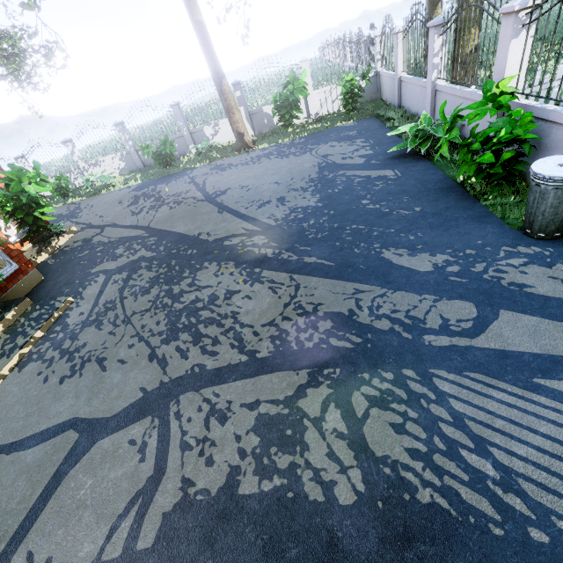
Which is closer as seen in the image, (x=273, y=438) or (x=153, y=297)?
(x=273, y=438)

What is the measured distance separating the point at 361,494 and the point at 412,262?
314cm

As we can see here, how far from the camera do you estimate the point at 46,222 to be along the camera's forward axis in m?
10.2

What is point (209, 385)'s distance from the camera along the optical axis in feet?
11.6

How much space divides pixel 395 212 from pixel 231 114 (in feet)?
32.9

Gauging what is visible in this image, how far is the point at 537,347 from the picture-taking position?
2.84 meters

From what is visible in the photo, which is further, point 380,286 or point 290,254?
point 290,254

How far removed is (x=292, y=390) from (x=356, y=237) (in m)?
3.15

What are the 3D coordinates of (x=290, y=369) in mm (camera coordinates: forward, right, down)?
(3420, 112, 1063)

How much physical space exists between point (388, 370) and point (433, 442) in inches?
30.3

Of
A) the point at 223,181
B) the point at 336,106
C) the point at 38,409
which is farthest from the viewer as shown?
the point at 336,106

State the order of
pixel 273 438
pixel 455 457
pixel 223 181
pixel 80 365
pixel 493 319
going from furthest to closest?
pixel 223 181 > pixel 80 365 > pixel 493 319 > pixel 273 438 > pixel 455 457

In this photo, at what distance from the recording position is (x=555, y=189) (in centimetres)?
347

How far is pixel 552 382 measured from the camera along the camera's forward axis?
101 inches

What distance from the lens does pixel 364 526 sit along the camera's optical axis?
217cm

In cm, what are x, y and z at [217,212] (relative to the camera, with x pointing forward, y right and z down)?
(806, -183, -198)

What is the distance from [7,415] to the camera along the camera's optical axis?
4.09 metres

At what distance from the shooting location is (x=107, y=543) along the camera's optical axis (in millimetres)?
2535

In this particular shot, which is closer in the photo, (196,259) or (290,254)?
(290,254)

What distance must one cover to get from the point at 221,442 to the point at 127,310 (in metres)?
3.52

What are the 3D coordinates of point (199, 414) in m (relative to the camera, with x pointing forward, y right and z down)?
(3.28, -0.96, 1.55)

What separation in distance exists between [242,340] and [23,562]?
289 cm

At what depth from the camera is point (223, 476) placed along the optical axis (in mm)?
2701
